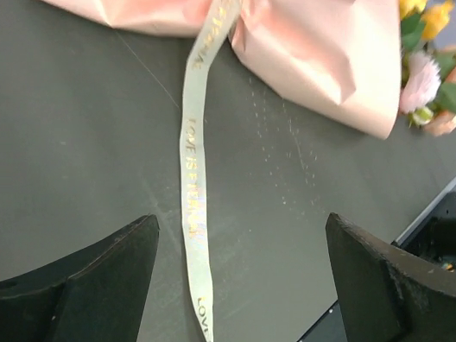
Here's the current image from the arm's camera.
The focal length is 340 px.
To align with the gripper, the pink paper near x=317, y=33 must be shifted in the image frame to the left.
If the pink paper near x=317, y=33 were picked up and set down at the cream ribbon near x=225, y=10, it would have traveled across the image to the left.
